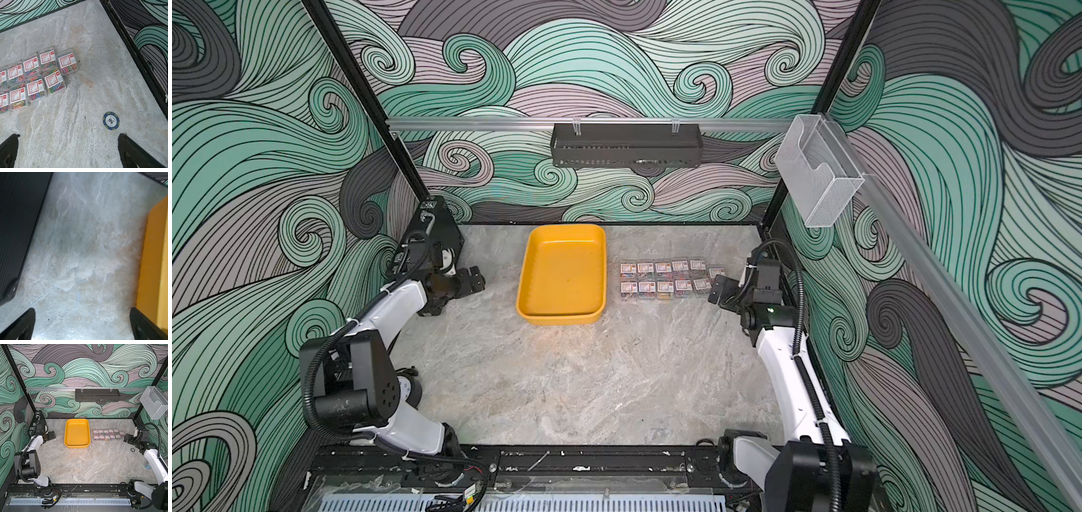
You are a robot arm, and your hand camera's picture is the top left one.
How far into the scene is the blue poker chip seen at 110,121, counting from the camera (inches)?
The camera is 10.9 in from the blue poker chip seen at 110,121.
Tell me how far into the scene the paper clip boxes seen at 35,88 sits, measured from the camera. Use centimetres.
27.0 cm.
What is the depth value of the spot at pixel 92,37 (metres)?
0.355 m, roughly.
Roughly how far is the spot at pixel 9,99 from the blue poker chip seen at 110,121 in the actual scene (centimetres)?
About 28.8 cm.
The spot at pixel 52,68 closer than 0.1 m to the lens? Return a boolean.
False
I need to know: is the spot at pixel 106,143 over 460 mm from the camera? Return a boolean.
False
